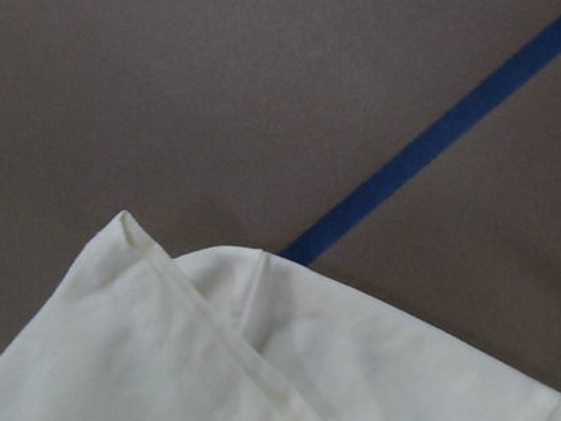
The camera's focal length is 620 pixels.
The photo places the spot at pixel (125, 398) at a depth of 22.5 centimetres.
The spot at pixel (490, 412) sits 20.0 centimetres from the camera.
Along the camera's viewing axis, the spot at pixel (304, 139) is 22.7 centimetres out.
